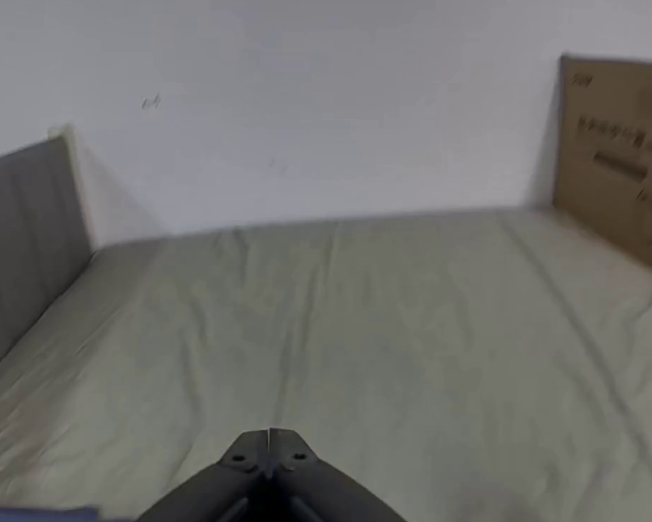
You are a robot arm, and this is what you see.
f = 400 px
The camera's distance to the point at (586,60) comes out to 96.7 centimeters.
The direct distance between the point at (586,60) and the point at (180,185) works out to 127.3 centimeters.
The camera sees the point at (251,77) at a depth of 99.5 centimeters.
